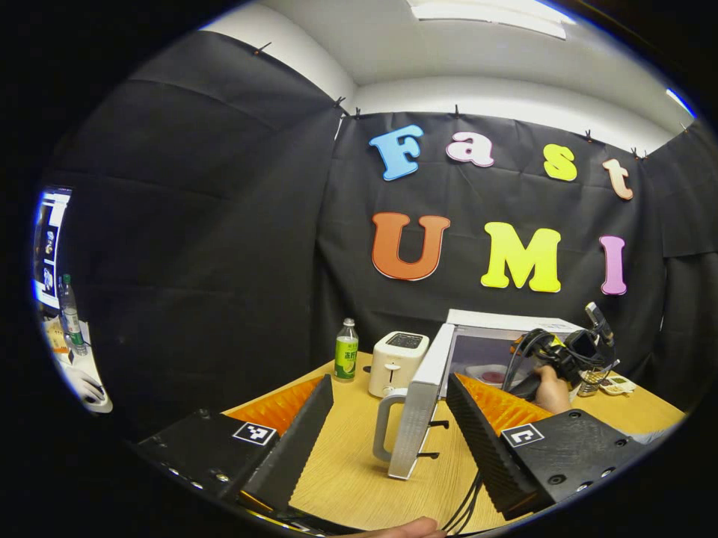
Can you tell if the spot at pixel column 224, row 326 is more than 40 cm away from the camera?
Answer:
yes
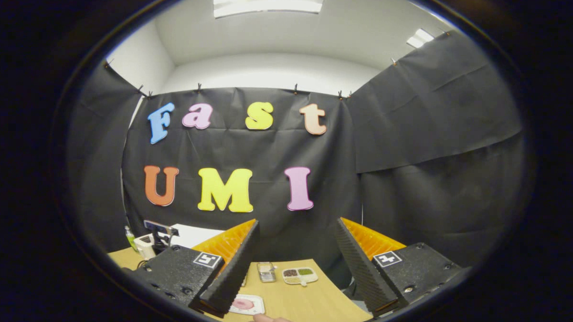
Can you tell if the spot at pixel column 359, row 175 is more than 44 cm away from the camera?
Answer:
yes
